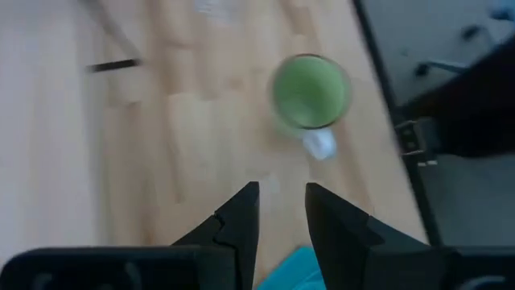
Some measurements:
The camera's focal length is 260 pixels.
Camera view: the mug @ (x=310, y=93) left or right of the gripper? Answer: right
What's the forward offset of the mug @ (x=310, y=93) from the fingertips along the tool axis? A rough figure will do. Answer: roughly 0.26 m
